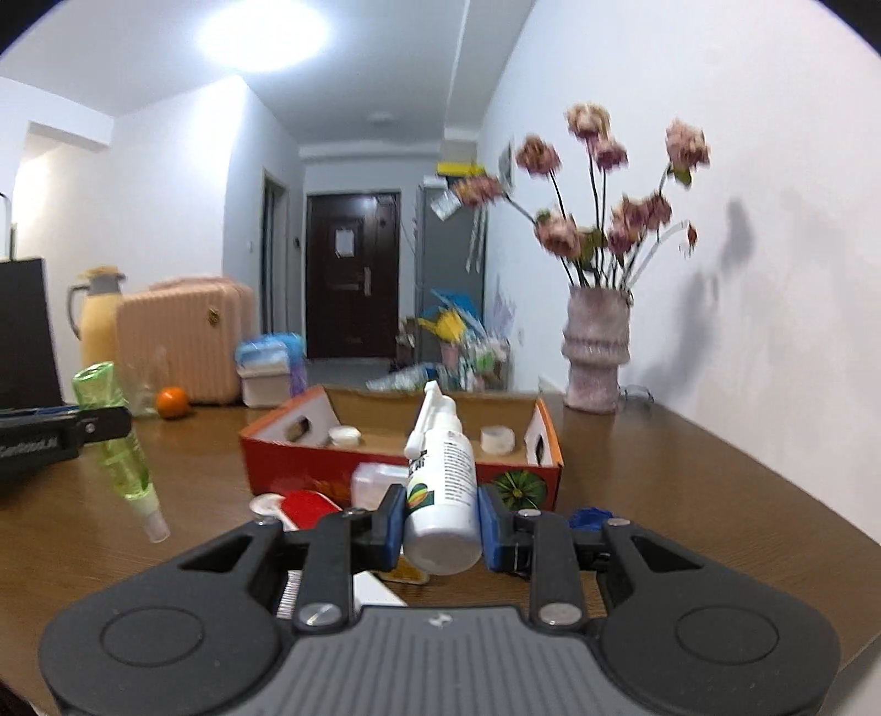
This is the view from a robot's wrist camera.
The box at pixel (279,466), when compared with the white plastic bottle in the photo, sits on the left.
As the camera sees it, getting the pink suitcase at pixel (197,319) to the orange fruit at pixel (172,403) takes a move of 0.028 m left, 0.159 m down and 0.036 m back.
For the white plastic bottle versus the orange fruit at pixel (172,403) in the camera frame, the vertical direction is down.
